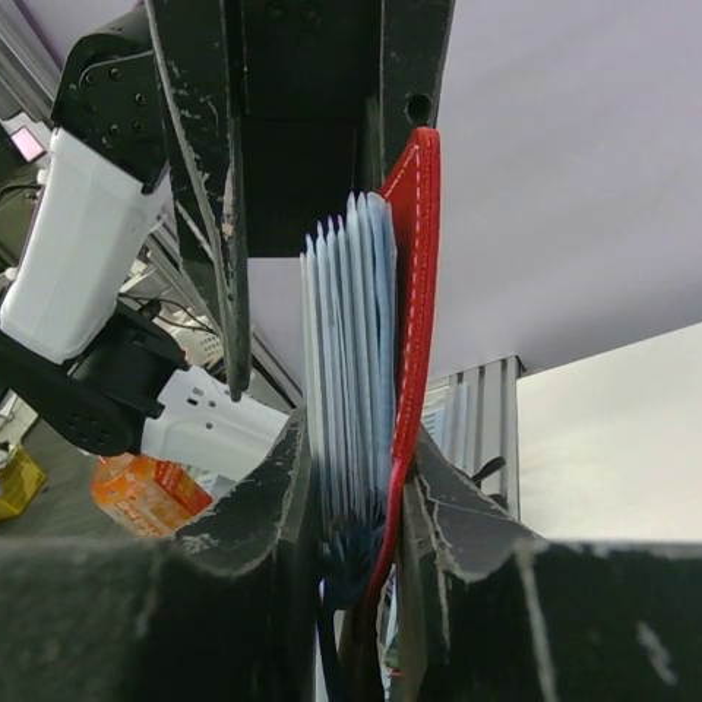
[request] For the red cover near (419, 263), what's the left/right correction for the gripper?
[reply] 10 mm right
